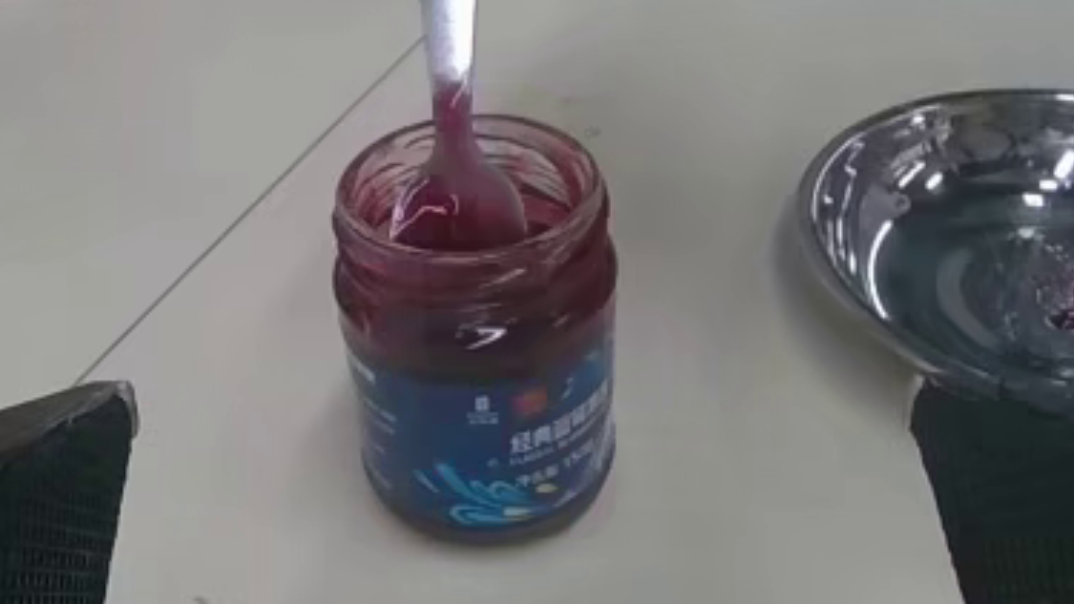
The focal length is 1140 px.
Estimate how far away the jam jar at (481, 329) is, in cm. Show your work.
Physical size ≈ 5.2 cm
Edge pixels: (342, 329), (611, 329)
Size in pixels = 611 - 342 = 269 px
Distance from the camera = focal length · physical size / size in pixels = 1140 · 5.2 / 269 = 22.0 cm
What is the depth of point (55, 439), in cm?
8.2
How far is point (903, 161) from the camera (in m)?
0.31
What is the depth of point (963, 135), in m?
0.31
